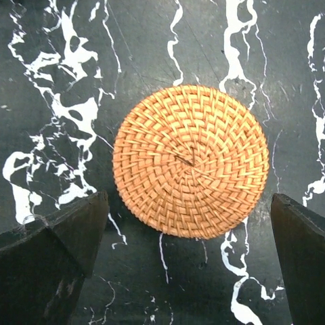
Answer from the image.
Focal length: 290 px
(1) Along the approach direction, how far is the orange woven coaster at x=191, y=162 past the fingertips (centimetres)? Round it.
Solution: 4 centimetres
